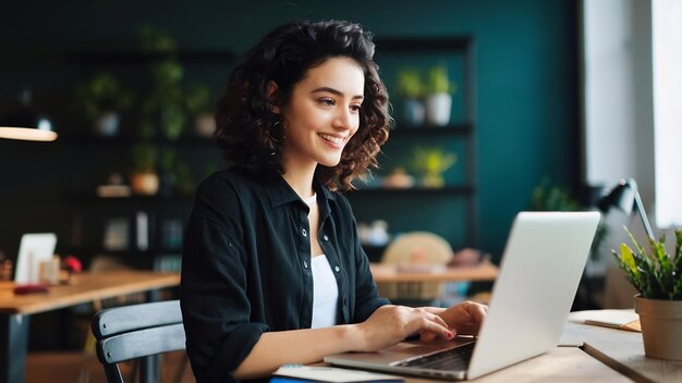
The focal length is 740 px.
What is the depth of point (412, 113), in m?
5.910
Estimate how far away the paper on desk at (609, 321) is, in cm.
182.9
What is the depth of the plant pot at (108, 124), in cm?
610.0
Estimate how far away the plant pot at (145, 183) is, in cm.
604.7
